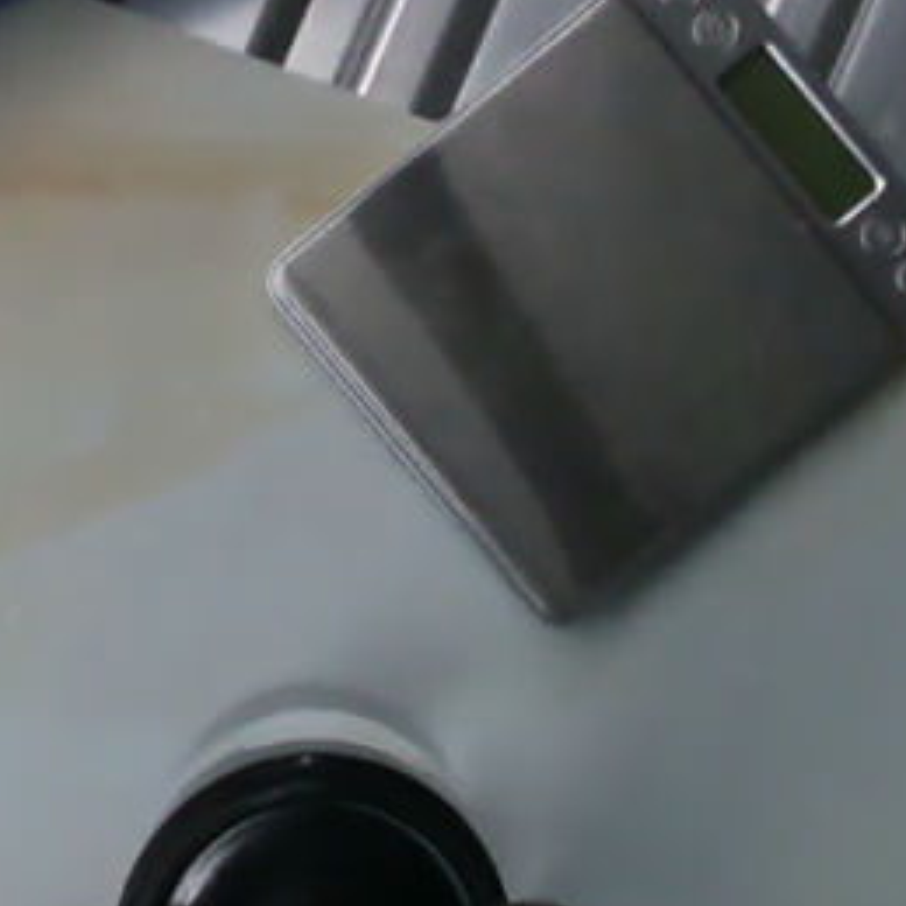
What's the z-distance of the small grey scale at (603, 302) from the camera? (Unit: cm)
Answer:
Depth: 34.8 cm.
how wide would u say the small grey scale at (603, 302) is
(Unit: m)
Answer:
Maybe 0.124 m.
